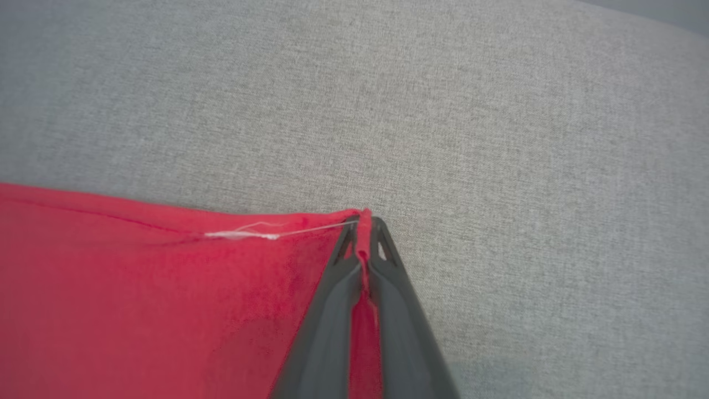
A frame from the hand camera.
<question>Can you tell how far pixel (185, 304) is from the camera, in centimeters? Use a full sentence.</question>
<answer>The z-distance from the camera to pixel (185, 304) is 12.0cm.</answer>
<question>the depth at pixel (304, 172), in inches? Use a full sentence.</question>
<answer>The camera is separated from pixel (304, 172) by 5.4in.</answer>
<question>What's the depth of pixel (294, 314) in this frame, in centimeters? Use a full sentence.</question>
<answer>In camera coordinates, pixel (294, 314) has a depth of 11.9cm.</answer>
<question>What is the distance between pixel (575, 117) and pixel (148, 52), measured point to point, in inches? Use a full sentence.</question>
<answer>The straight-line distance between pixel (575, 117) and pixel (148, 52) is 9.5in.</answer>
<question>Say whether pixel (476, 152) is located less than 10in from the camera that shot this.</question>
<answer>yes</answer>
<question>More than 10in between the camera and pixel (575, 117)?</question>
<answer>no</answer>
